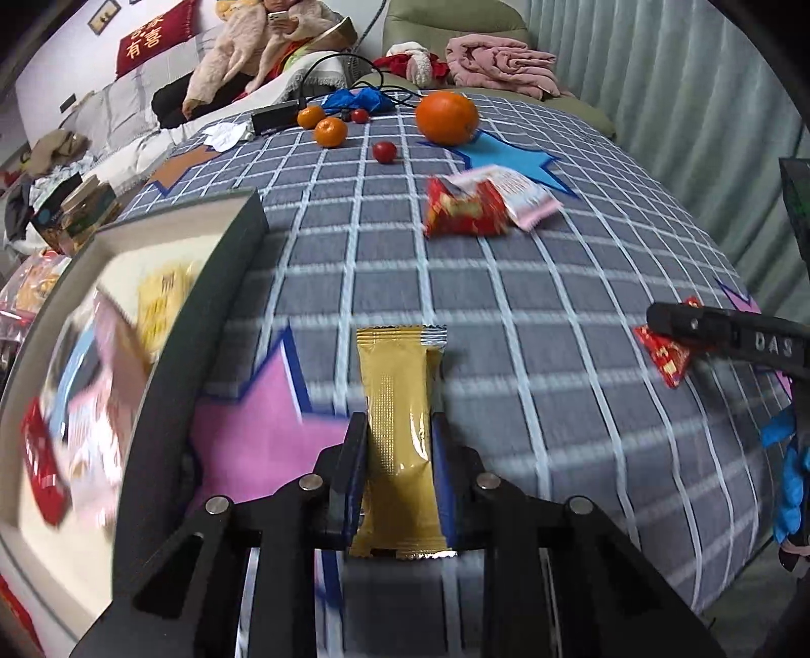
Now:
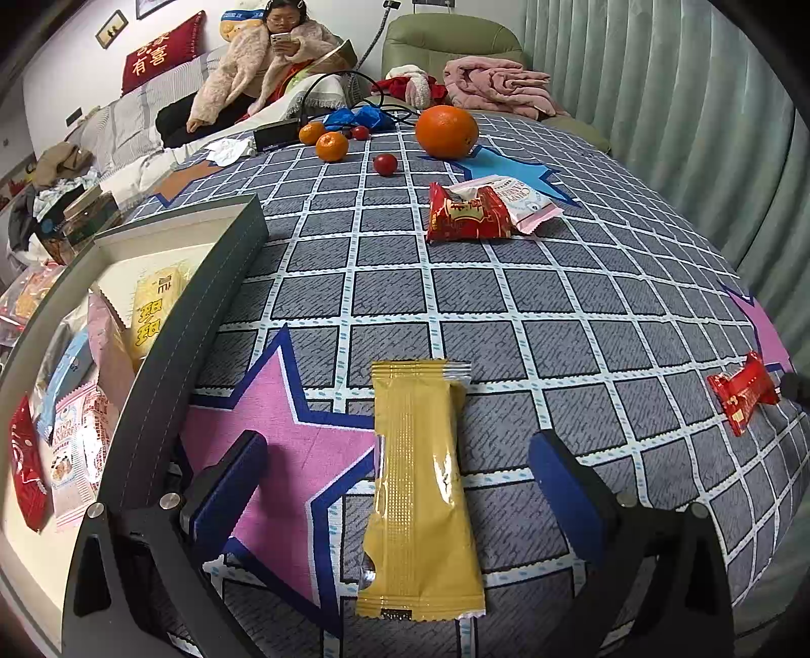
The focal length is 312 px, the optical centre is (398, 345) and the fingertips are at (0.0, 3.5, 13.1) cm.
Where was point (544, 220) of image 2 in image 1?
[542, 216]
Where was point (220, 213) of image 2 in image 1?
[220, 207]
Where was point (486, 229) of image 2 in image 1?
[483, 224]
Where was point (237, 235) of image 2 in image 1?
[238, 233]
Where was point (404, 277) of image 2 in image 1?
[401, 274]
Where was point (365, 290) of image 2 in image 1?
[363, 287]
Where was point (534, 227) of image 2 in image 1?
[532, 222]
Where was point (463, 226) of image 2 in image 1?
[461, 221]
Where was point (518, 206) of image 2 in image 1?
[517, 200]
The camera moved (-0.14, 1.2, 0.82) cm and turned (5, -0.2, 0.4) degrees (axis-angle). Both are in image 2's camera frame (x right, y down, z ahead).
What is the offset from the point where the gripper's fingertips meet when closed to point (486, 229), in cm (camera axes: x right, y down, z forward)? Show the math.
In image 1: (483, 224)
Lens distortion: small
Corrected for the turn = (483, 224) rotated by (-5, 0.2, -0.4) degrees = (481, 254)
Shift in y = 254 - 229 = 25 px
Pixels from centre = 254 - 345 = -91 px
Depth = (focal length * move down - pixels from centre * move ahead) / shift = (312 * 1.2 - (-91) * 0.82) / 25 = (374.4 - (-74.62)) / 25 = 449.02 / 25 = 18.0 cm
Right of the camera ~ 5.5 cm
Down from the camera ~ -7.2 cm
Offset = (right, down, depth) - fingertips = (5.5, -7.2, 18.0) - (0.0, 3.5, 13.1) = (5.5, -10.7, 4.9) cm
Between the fingers? no
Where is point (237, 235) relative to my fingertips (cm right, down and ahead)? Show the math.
In image 1: (238, 233)
Lens distortion: significant, but it mostly cancels in the depth
Corrected for the turn = (238, 233) rotated by (-5, 0.2, -0.4) degrees = (243, 264)
Shift in y = 264 - 235 = 29 px
Pixels from centre = 264 - 345 = -81 px
Depth = (focal length * move down - pixels from centre * move ahead) / shift = (312 * 1.2 - (-81) * 0.82) / 29 = (374.4 - (-66.42)) / 29 = 440.82 / 29 = 15.2 cm
Right of the camera ~ -9.1 cm
Down from the camera ~ -6.2 cm
Offset = (right, down, depth) - fingertips = (-9.1, -6.2, 15.2) - (0.0, 3.5, 13.1) = (-9.1, -9.7, 2.1) cm
Between the fingers? no
